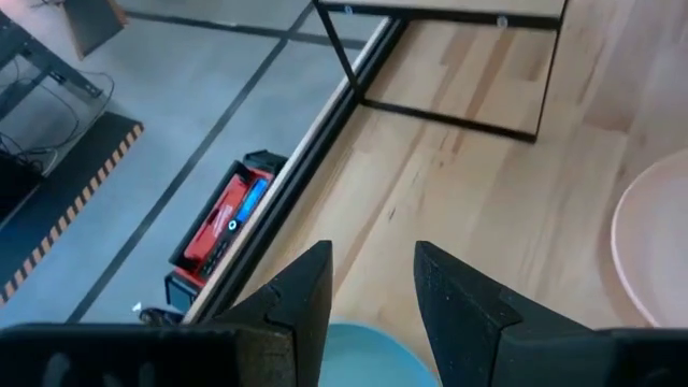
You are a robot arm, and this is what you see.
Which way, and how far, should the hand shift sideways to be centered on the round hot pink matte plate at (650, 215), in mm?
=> Close to 233mm right.
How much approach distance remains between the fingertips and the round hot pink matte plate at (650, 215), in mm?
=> 158mm ahead.
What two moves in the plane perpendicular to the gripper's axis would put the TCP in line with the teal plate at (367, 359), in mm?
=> Move the gripper 7mm right and 173mm down.
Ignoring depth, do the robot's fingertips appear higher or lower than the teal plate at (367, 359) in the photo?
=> In the photo, the robot's fingertips appear higher than the teal plate at (367, 359).
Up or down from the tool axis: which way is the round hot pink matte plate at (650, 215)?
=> It's down.
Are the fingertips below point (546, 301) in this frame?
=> No.
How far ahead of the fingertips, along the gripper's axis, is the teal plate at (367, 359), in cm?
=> Roughly 13.1cm ahead of the tips.
